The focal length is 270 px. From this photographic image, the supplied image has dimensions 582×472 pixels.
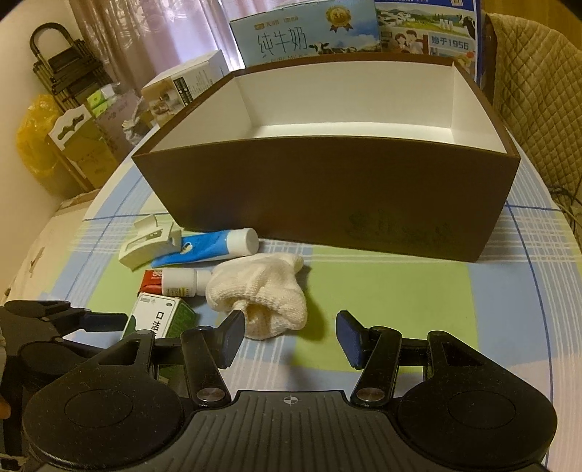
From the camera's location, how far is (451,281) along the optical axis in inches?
8.08

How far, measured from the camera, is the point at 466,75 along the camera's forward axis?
21.0 centimetres

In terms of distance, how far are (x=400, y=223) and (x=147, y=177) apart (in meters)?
0.254

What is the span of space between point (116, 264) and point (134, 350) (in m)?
0.315

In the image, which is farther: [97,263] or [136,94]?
[136,94]

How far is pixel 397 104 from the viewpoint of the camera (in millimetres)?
333

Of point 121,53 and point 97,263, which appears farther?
point 121,53

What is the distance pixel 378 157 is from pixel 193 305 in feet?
0.696

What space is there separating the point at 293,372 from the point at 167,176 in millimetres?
215

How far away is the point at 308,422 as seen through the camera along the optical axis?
0.049m

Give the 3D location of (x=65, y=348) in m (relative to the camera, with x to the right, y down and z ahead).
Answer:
(-0.144, 0.062, 0.122)

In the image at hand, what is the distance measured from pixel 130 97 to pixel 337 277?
1.462m

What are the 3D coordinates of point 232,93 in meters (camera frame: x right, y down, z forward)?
(-0.092, -0.254, 0.378)

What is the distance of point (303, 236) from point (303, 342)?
102 millimetres

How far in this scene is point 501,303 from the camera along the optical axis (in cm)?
17.8

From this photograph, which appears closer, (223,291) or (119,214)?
(223,291)

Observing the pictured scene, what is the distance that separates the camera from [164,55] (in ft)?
3.932

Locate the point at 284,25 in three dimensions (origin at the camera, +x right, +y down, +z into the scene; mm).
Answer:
(-10, -419, 376)

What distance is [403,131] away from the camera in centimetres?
34.6

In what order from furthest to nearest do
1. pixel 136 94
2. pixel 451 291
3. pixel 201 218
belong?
pixel 136 94, pixel 201 218, pixel 451 291

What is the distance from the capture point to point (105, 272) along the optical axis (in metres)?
0.323

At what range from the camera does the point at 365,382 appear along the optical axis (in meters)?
0.063

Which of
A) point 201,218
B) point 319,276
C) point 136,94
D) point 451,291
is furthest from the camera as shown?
point 136,94
